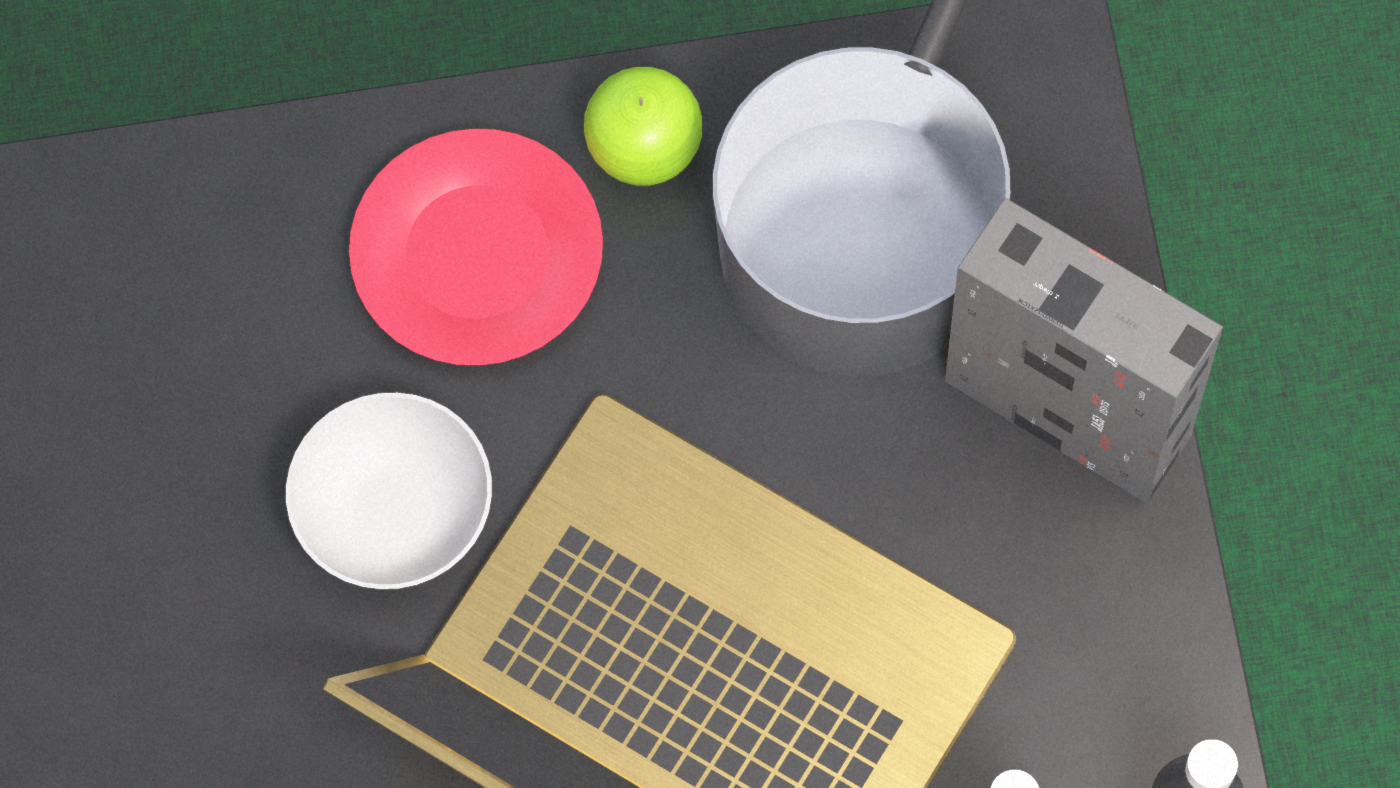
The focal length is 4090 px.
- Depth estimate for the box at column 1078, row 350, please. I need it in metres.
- The distance from the camera to the box at column 1078, row 350 is 2.61 meters.
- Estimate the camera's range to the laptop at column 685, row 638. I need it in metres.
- The range from the camera to the laptop at column 685, row 638 is 2.75 meters.
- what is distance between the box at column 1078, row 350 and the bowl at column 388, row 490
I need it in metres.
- The box at column 1078, row 350 and the bowl at column 388, row 490 sit about 0.50 meters from each other.
